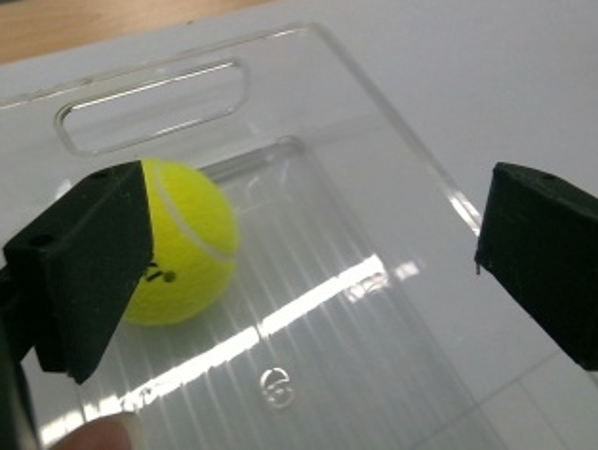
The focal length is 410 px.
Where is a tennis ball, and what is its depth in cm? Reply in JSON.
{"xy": [176, 243], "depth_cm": 14.4}
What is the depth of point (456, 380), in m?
0.186
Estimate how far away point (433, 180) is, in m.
0.242
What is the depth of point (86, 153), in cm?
23.4
